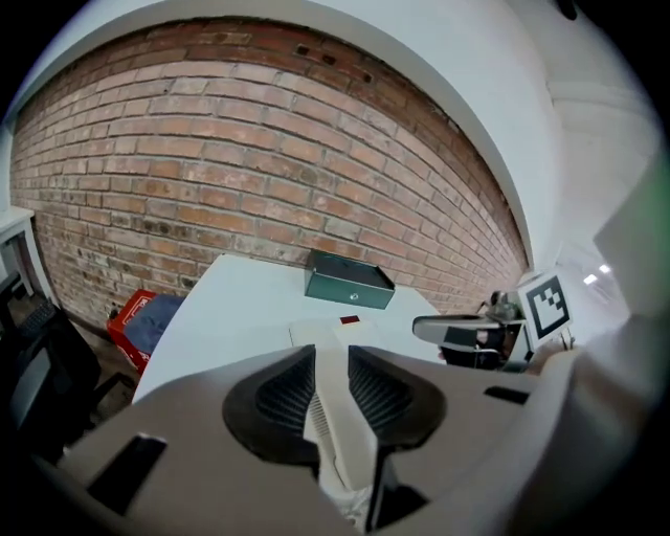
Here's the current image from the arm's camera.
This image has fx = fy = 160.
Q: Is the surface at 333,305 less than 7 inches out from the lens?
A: nope
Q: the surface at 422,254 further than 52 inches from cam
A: nope
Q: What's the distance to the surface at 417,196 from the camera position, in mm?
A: roughly 500 millimetres
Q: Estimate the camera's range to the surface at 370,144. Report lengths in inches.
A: roughly 15.2 inches
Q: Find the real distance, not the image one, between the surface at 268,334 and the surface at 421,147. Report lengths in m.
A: roughly 0.684 metres
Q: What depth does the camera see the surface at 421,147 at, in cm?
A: roughly 41.7 centimetres
